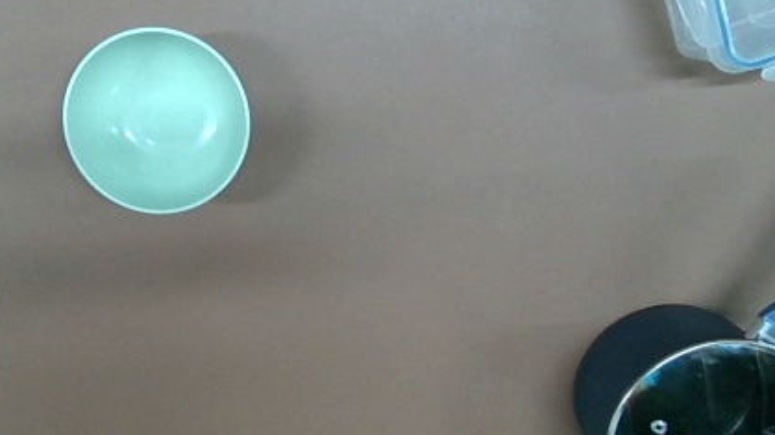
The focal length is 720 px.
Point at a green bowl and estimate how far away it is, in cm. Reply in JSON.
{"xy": [156, 108], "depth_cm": 54.7}
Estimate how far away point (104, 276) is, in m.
0.599
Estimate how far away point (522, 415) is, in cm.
62.4
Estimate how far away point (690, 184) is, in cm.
57.3
